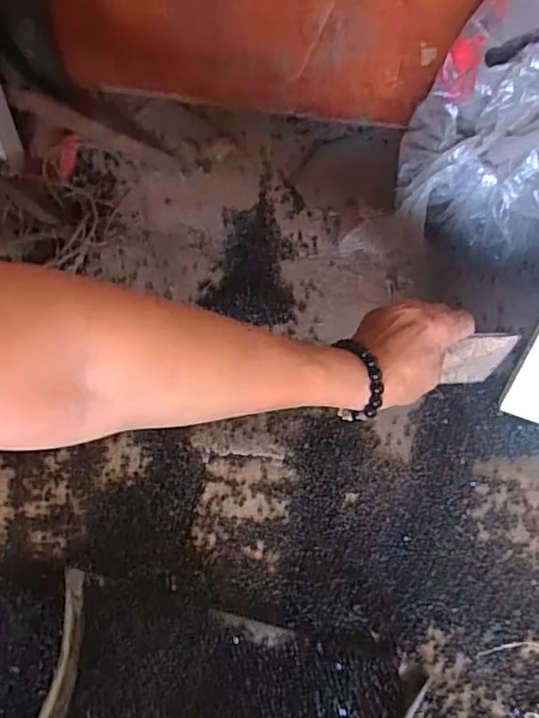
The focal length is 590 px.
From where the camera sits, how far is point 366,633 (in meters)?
0.419

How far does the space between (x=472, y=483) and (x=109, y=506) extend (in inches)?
11.89

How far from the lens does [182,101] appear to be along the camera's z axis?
73.3 cm

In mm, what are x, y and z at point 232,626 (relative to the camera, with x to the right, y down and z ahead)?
(-28, 203, 425)

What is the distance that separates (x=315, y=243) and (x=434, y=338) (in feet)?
0.871

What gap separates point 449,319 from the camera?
1.447 ft

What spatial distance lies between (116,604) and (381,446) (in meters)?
0.252

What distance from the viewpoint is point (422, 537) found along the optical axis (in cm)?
46.2

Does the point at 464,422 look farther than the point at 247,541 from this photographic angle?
Yes

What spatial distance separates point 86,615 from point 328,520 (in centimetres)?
19.9

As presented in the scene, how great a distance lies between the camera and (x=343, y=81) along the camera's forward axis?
679 millimetres

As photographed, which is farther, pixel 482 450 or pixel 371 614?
pixel 482 450

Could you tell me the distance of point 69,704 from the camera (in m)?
0.378

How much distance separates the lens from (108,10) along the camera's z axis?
0.645m

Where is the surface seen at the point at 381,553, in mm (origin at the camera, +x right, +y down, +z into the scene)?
(89, 156, 456)

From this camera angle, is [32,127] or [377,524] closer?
[377,524]

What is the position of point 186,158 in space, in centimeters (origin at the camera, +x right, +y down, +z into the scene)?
(-9.3, -21.8, 69.7)

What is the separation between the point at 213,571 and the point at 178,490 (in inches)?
2.92

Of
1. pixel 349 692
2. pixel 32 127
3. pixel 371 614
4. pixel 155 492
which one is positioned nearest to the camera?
pixel 349 692

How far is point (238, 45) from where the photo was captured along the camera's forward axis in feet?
2.164

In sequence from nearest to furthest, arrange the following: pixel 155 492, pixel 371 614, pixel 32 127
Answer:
pixel 371 614
pixel 155 492
pixel 32 127

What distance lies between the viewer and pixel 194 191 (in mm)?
681

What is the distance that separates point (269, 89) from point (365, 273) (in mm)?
239
